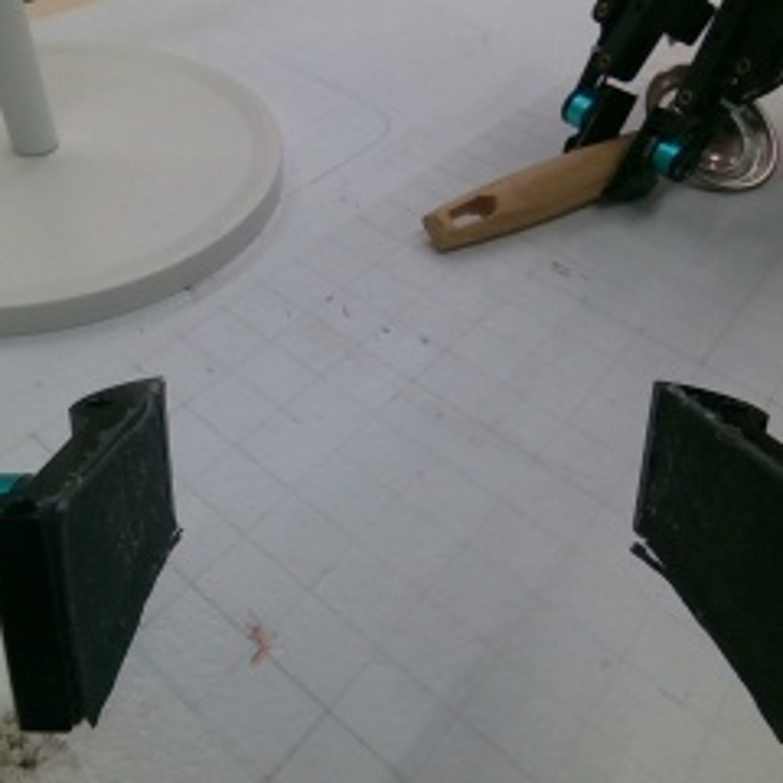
For the wooden handle at (x=549, y=187), the width is 0.8in.
The depth at the wooden handle at (x=549, y=187) is 11.5in.
